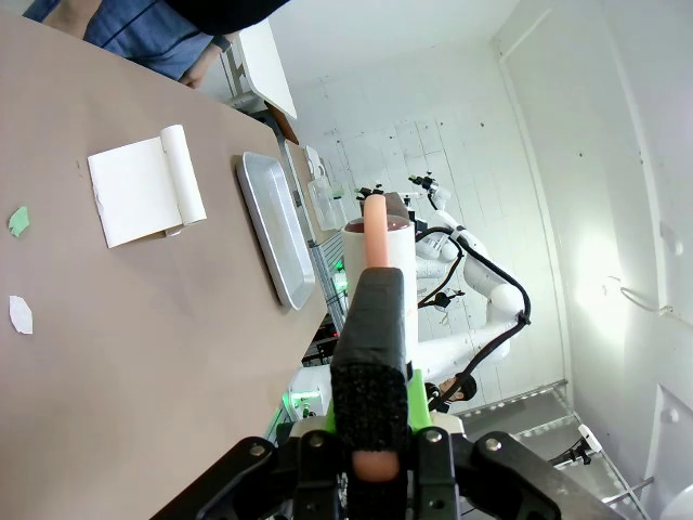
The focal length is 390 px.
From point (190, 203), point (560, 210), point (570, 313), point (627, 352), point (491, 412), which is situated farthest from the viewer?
point (491, 412)

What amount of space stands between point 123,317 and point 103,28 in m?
0.534

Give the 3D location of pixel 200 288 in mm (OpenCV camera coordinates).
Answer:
(-205, 32, 530)

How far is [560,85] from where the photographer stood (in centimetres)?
245.4

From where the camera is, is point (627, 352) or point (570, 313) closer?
point (627, 352)

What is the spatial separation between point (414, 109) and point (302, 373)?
3161 millimetres

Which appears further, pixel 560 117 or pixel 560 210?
pixel 560 210

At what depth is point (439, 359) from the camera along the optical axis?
103.7 cm

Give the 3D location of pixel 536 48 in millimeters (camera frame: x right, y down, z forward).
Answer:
(1517, -1733, 2551)

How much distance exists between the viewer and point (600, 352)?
2.987 m

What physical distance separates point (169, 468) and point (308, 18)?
2.946 metres

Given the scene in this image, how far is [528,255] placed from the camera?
3.724 meters

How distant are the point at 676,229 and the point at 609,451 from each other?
2531mm

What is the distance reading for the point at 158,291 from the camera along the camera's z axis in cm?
42.9

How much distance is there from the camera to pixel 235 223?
0.712 m

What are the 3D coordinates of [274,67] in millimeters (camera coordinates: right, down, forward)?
(-289, -801, 1440)

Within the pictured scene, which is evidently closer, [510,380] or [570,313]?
[570,313]

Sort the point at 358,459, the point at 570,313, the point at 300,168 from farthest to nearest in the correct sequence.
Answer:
the point at 570,313 > the point at 300,168 > the point at 358,459

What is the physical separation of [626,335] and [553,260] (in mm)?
1314

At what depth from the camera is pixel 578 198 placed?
278.3cm

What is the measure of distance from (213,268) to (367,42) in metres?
3.142

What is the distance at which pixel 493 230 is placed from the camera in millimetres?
3738

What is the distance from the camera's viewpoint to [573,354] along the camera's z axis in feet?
11.936
